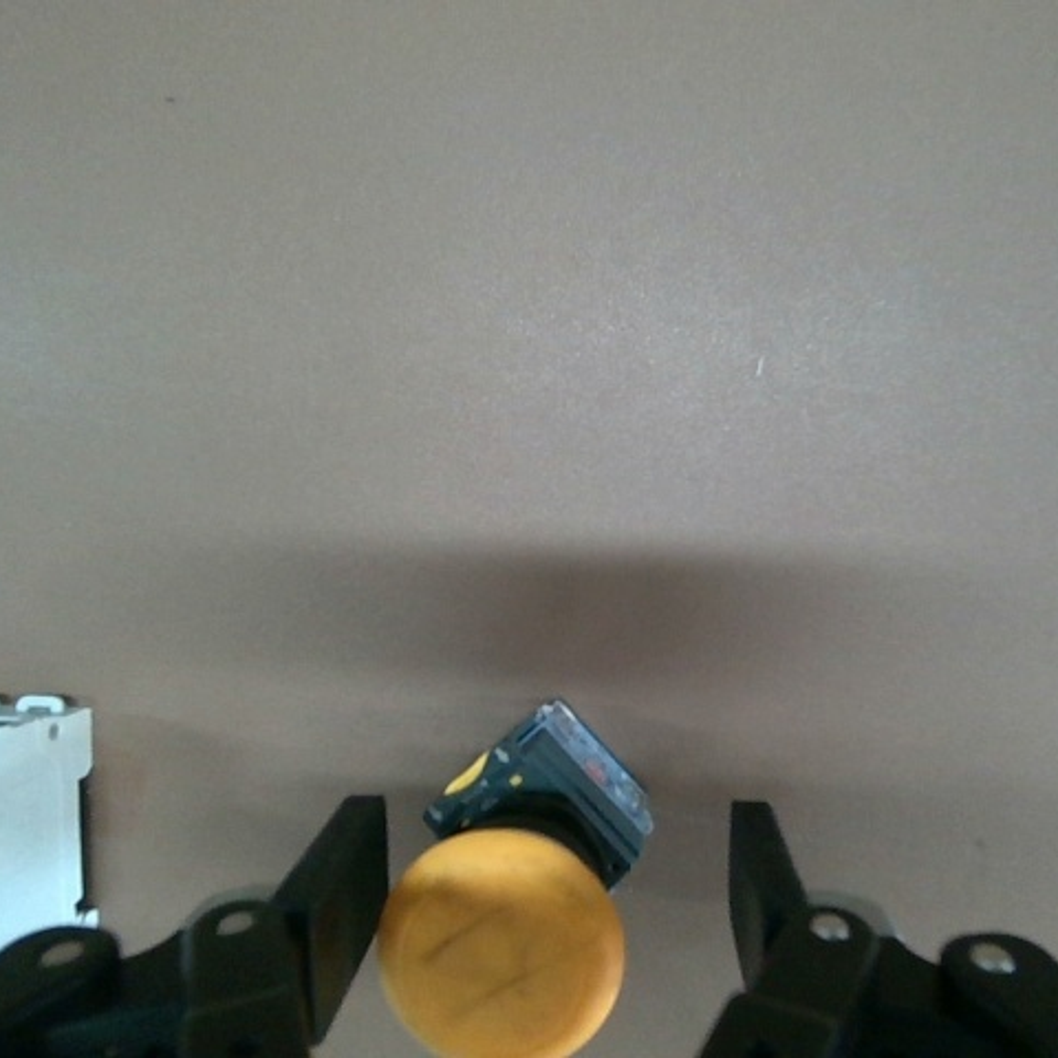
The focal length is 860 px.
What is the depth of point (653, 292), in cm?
19.7
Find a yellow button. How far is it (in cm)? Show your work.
Pixel: (499, 926)
Opposite edges: (380, 943), (622, 943)
Apparent size = 622 - 380 = 242 px
Actual size ≈ 3.7 cm
Distance from the camera = focal length × actual size / apparent size = 860 × 3.7 / 242 = 13.1 cm
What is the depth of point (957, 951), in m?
0.107
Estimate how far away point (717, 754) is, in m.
0.203
